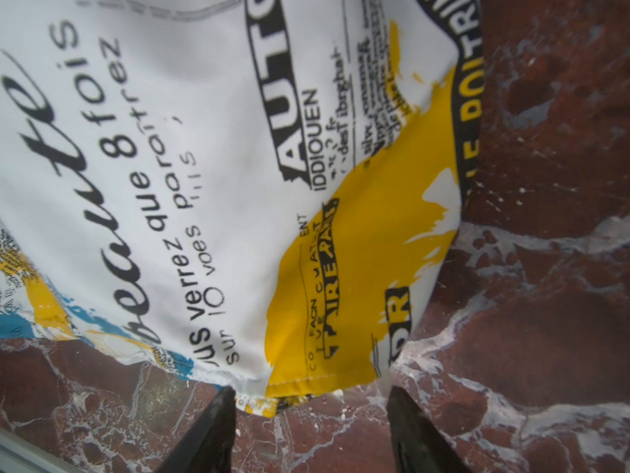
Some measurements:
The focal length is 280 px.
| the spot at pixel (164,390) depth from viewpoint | 0.200m |
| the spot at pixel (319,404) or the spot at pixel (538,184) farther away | the spot at pixel (319,404) |
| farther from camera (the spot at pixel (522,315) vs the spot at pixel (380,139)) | the spot at pixel (522,315) |
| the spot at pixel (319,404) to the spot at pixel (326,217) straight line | 0.120m |
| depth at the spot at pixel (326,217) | 0.107m |
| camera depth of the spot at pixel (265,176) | 0.094m |
